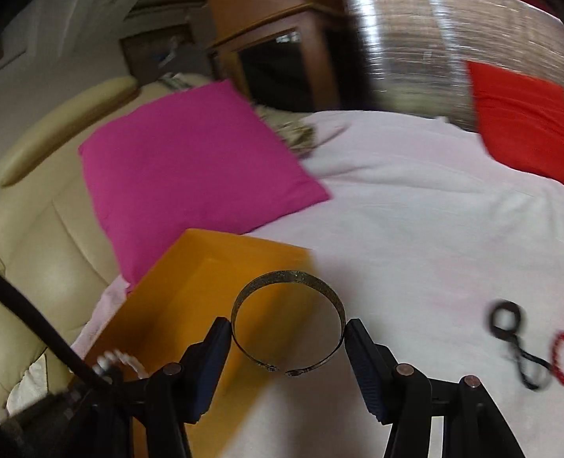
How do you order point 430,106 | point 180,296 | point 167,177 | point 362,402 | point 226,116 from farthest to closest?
1. point 430,106
2. point 226,116
3. point 167,177
4. point 180,296
5. point 362,402

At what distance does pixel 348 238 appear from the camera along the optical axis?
0.320m

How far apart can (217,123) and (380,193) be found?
12.50 inches

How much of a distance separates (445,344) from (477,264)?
0.118m

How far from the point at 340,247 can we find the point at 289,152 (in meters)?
0.220

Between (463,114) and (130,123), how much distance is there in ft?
3.224

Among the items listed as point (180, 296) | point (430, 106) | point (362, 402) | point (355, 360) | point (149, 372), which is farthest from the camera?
point (430, 106)

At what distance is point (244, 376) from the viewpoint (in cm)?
17.0

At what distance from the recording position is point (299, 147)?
486 millimetres

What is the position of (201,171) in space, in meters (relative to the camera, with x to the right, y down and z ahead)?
(-0.128, -0.093, 0.365)

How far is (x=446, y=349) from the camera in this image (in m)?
0.164

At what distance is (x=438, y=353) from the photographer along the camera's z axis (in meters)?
0.164

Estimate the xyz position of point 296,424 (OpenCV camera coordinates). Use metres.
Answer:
(0.012, 0.160, 0.152)

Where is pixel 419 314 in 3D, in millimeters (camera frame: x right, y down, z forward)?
(137, 81, 202)

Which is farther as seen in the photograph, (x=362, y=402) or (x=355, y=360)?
(x=362, y=402)

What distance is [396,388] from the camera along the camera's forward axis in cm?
6.1

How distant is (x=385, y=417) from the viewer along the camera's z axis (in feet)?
0.178

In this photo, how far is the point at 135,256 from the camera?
32.8 cm

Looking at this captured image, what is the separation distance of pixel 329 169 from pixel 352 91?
19.83 inches

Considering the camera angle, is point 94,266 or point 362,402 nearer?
point 362,402

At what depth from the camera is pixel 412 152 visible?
0.423m

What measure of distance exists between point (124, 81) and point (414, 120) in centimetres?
79.9

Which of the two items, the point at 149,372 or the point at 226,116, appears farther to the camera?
the point at 226,116
